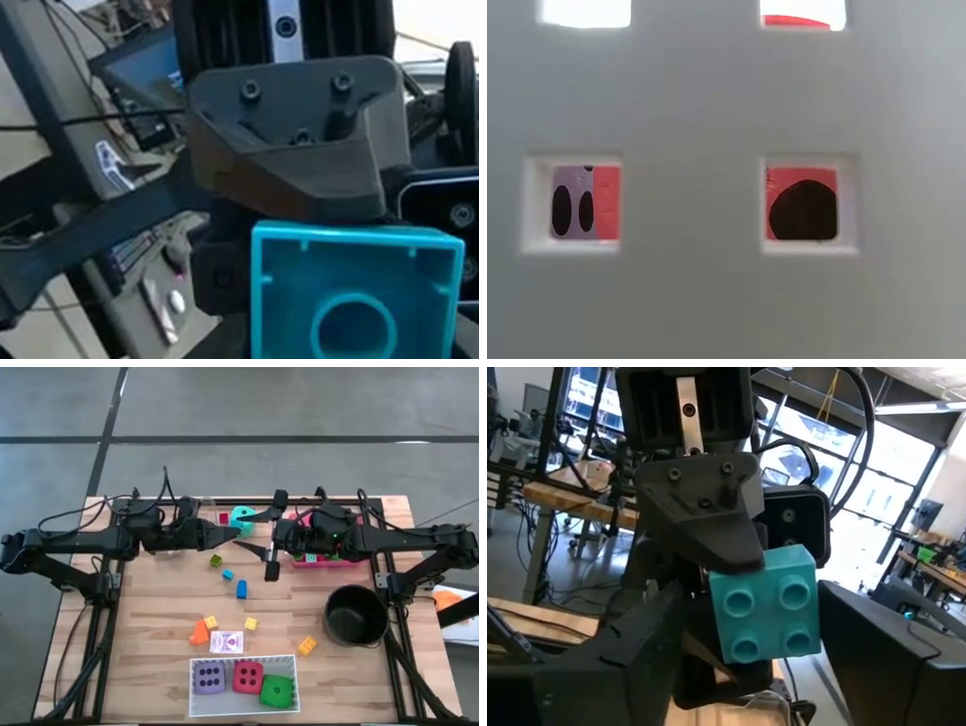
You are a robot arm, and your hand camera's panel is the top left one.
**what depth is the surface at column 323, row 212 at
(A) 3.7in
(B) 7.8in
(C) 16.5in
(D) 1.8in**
(A)

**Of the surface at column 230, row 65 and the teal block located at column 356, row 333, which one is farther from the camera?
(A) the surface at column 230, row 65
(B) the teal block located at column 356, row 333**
(A)

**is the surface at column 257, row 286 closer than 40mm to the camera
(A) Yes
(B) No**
(B)

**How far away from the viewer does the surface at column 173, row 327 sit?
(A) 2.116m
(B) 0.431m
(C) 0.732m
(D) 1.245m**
(D)

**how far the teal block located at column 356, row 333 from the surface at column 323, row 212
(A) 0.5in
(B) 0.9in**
(B)

